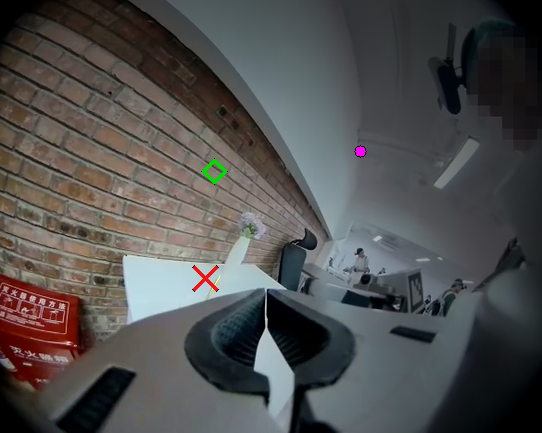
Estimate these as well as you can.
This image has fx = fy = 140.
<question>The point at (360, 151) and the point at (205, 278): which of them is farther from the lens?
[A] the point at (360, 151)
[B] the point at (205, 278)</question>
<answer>A</answer>
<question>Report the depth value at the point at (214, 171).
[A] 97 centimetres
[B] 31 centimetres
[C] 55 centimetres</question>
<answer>C</answer>
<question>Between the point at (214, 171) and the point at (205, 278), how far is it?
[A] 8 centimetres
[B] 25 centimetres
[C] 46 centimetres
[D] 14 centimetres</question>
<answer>C</answer>
